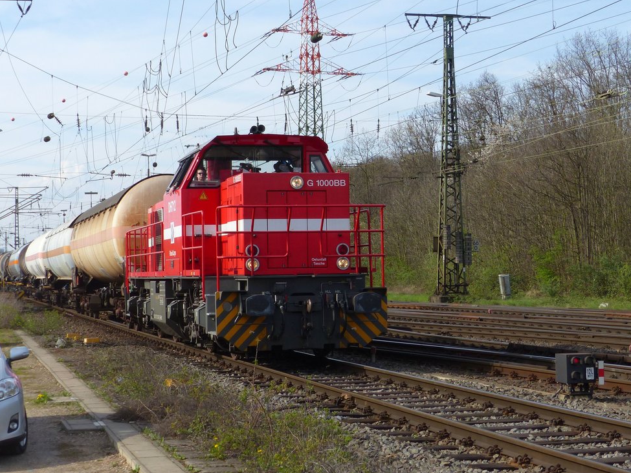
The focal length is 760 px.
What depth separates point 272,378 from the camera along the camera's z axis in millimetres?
11312

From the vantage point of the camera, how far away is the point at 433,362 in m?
13.1

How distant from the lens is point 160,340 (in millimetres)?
16556

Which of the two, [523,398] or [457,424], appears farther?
[523,398]

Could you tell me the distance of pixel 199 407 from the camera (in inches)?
313

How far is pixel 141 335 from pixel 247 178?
8014 millimetres

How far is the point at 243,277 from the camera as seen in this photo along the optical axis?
443 inches

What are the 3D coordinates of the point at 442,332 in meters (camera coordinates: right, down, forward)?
(3.13, 2.37, 18.83)

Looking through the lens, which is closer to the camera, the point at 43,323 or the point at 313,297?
the point at 313,297

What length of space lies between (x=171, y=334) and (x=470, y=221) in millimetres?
24846

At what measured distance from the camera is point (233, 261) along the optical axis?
1199 centimetres

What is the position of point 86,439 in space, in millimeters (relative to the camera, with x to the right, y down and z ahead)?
(-2287, 2021, 7604)

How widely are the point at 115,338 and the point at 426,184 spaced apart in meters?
28.9

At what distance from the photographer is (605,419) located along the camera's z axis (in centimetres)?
742

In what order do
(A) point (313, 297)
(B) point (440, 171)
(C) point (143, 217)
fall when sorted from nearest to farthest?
(A) point (313, 297)
(C) point (143, 217)
(B) point (440, 171)

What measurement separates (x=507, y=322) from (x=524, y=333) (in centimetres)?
336

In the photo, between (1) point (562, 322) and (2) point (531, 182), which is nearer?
(1) point (562, 322)

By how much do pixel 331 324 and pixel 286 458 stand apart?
18.2ft

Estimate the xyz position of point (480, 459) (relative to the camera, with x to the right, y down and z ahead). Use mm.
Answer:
(1447, 1958, 6760)

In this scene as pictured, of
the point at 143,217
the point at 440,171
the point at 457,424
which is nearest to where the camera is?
the point at 457,424

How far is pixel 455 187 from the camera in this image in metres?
31.4

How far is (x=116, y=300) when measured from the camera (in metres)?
21.2

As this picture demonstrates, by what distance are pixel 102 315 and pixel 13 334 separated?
19.2 ft
